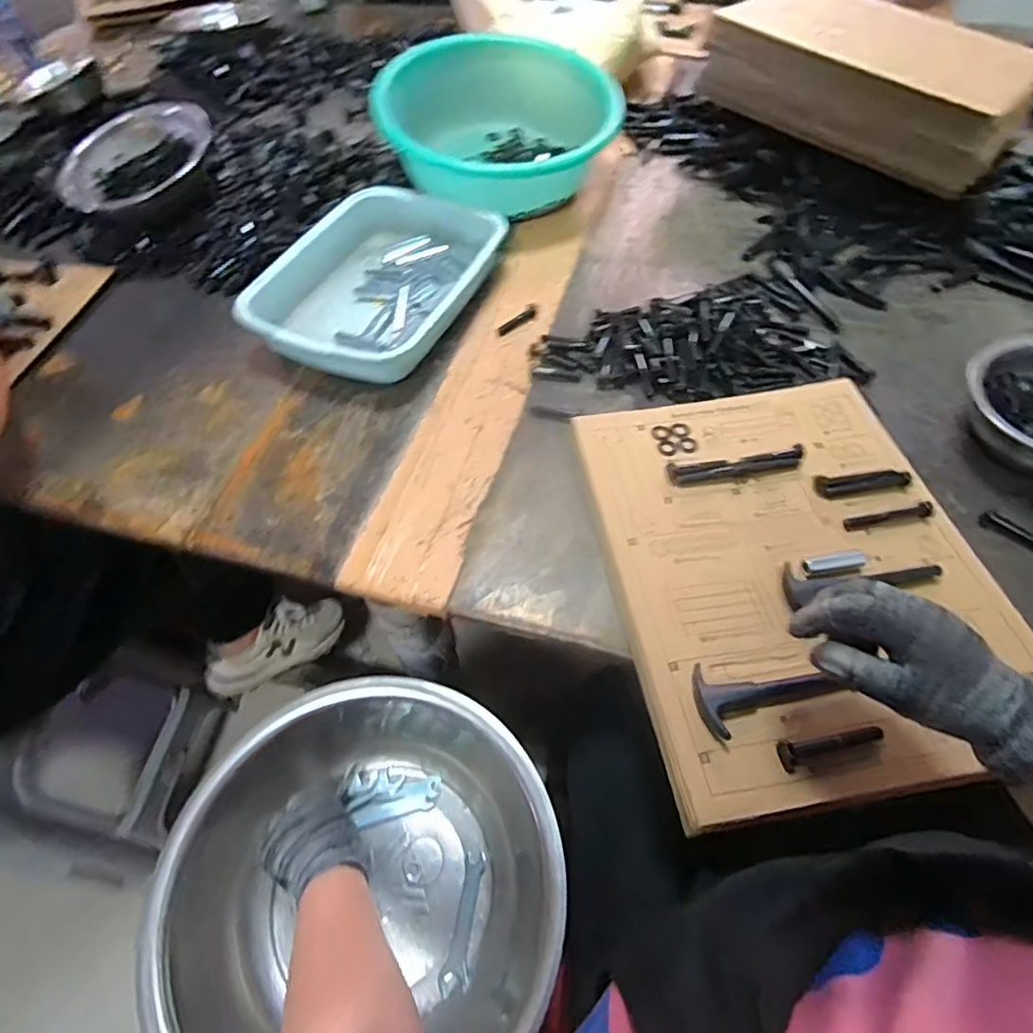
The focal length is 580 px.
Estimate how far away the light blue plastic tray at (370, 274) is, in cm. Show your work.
Edge pixels: (443, 199), (305, 366)
Real span parallel to the image plane ≈ 27.8 cm
Span in the image = √((443 - 305)² + (366 - 199)²) = 217 px
Distance = focal length × real span / span in the image = 580 × 27.8 / 217 = 74.3 cm
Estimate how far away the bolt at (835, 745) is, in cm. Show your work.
Edge pixels: (777, 754), (884, 736)
Real span parallel to the image plane ≈ 7.6 cm
Span in the image = √((884 - 777)² + (754 - 736)²) = 109 px
Distance = focal length × real span / span in the image = 580 × 7.6 / 109 = 40.4 cm
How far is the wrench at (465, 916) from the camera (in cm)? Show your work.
Edge pixels: (479, 851), (449, 998)
Real span parallel to the image plane ≈ 14.6 cm
Span in the image = √((479 - 449)² + (998 - 851)²) = 150 px
Distance = focal length × real span / span in the image = 580 × 14.6 / 150 = 56.5 cm
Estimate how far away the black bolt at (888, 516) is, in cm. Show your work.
Edge pixels: (843, 526), (933, 508)
Real span parallel to the image plane ≈ 8.2 cm
Span in the image = √((933 - 843)² + (526 - 508)²) = 92 px
Distance = focal length × real span / span in the image = 580 × 8.2 / 92 = 51.7 cm
